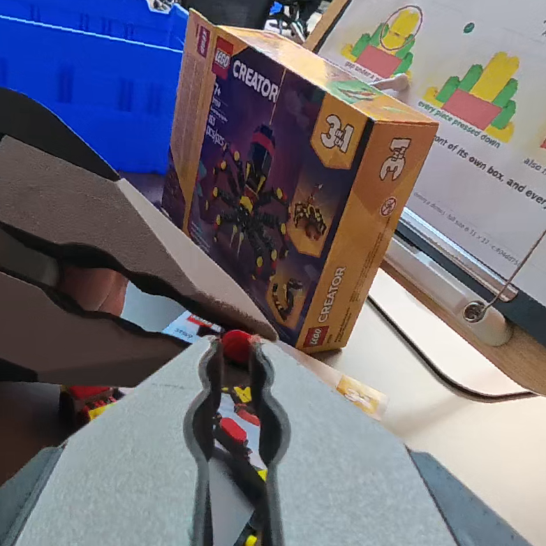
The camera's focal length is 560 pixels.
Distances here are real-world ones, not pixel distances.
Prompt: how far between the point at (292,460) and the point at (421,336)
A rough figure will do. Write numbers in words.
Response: Thirty-three centimetres

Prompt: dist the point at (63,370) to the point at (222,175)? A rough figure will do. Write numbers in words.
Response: Twenty-five centimetres

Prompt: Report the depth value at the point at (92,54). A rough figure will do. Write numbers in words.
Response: Forty-six centimetres

